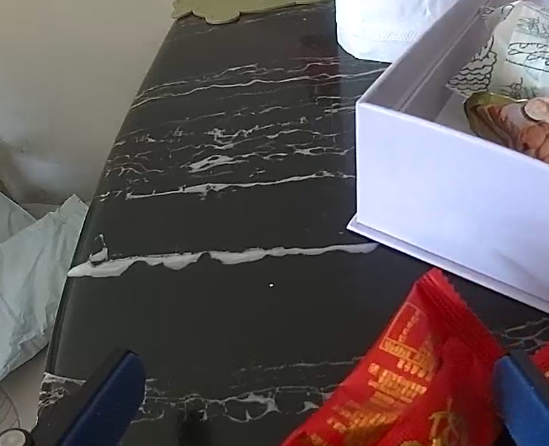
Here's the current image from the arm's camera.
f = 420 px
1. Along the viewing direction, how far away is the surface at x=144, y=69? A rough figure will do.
The depth is 0.53 meters.
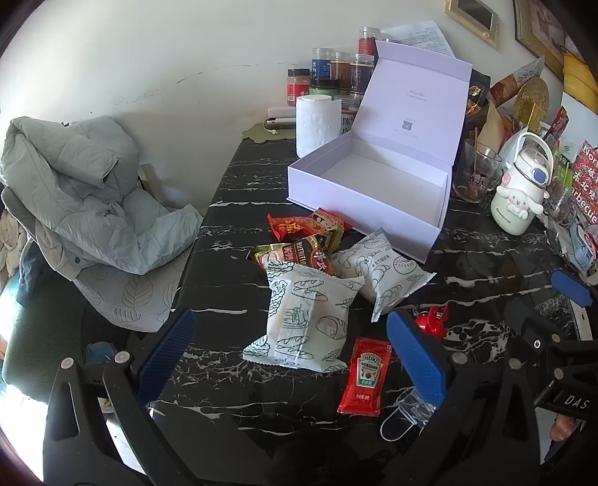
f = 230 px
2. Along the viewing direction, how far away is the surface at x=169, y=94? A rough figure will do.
The depth is 0.55 meters.
